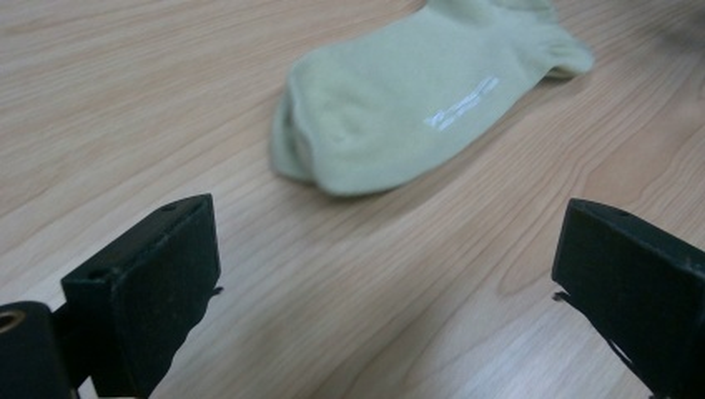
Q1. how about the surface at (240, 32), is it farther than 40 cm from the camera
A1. no

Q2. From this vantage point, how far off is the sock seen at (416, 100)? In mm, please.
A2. 178 mm

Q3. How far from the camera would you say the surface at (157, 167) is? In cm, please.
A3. 14.4 cm

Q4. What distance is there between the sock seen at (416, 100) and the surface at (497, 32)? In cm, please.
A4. 7.9 cm

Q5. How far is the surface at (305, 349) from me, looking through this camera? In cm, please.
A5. 11.8 cm

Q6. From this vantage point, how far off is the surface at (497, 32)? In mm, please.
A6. 209 mm

